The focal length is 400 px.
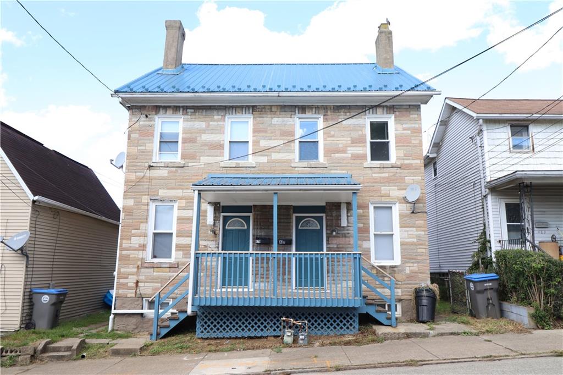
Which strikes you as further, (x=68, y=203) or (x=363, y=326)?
(x=68, y=203)

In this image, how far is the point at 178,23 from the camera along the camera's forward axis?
43.7 feet

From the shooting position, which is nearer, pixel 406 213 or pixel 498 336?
pixel 498 336

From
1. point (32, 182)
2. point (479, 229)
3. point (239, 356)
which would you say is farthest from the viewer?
point (479, 229)

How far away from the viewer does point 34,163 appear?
12.7 m

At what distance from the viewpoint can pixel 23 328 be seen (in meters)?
10.4

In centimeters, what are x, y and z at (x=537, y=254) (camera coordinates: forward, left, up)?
(962, -617, -162)

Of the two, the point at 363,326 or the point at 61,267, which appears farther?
the point at 61,267

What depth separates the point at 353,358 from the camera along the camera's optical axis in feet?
24.1

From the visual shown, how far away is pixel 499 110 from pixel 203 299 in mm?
11296

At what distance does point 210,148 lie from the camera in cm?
1141

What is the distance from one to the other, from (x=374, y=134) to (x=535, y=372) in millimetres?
7031

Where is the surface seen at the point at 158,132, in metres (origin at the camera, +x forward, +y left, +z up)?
(11.61, 3.58, 1.60)

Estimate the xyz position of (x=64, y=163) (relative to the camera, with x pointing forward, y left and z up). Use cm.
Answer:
(1594, 864, 98)

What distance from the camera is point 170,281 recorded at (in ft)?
31.7

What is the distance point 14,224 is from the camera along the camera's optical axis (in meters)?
10.9

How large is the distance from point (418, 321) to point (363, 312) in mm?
1575

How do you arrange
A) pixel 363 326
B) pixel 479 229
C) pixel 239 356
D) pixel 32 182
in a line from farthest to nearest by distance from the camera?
1. pixel 479 229
2. pixel 32 182
3. pixel 363 326
4. pixel 239 356

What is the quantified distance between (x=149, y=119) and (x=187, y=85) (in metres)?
1.52

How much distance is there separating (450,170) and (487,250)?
15.1 feet

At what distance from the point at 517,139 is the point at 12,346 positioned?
15.3 m

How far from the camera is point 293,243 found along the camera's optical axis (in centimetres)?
1094

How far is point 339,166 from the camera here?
11227 mm
